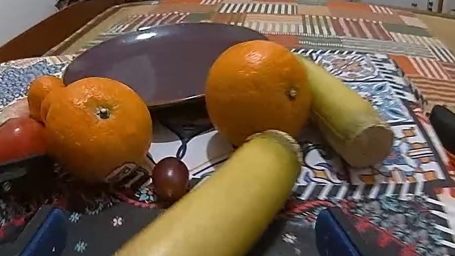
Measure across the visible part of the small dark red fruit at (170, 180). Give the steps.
True size ~ 2.0 cm
Edge pixels: (153, 186), (188, 174)
Apparent size = sqrt((188 - 153)**2 + (186 - 174)**2) = 37 px
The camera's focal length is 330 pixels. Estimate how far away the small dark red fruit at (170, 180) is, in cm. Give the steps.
Depth = focal length * true size / apparent size = 330 * 2.0 / 37 = 17.8 cm
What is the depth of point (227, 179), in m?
0.138
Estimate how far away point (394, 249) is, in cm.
12.9
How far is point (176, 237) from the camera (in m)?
0.113
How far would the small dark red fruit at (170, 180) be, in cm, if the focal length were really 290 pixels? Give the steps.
Depth = focal length * true size / apparent size = 290 * 2.0 / 37 = 15.7 cm
